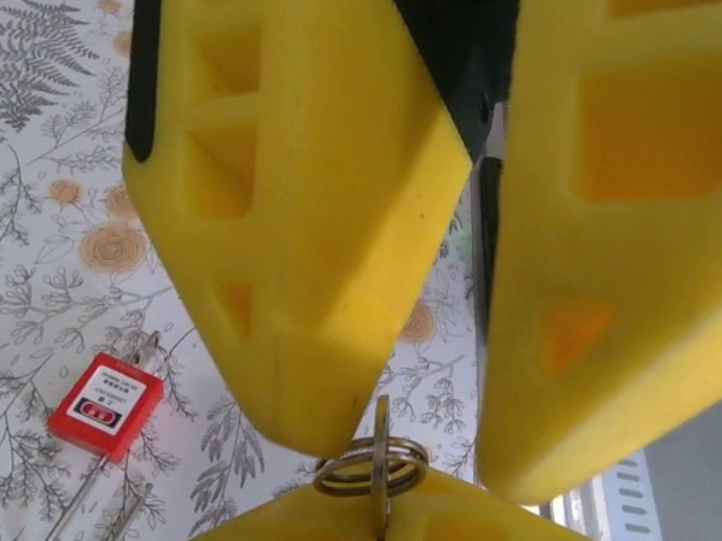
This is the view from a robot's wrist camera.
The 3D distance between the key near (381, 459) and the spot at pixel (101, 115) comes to 42 cm.
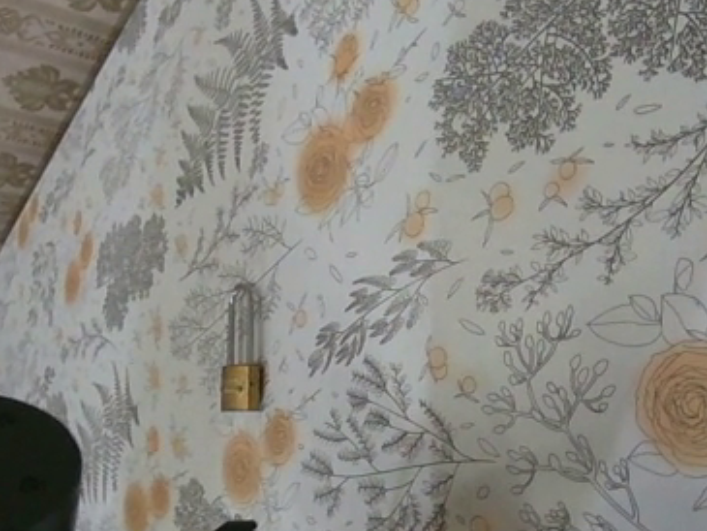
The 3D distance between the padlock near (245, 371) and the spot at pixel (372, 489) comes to 11 cm.
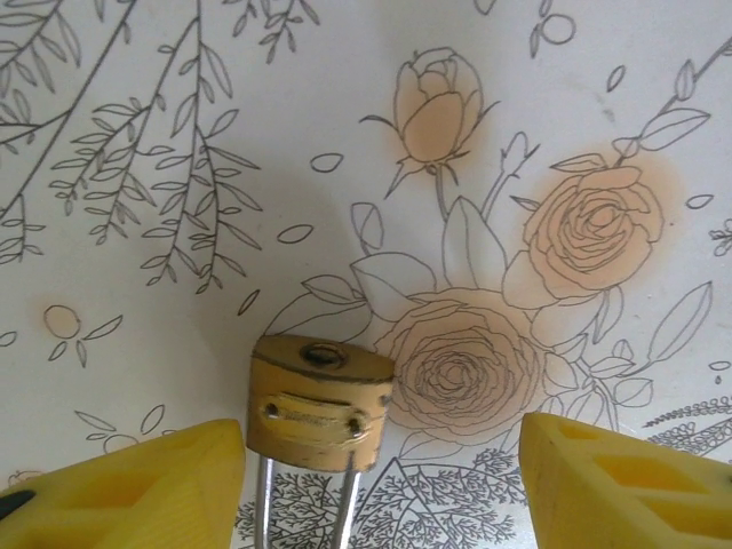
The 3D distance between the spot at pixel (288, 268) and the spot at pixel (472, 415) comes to 6 cm.
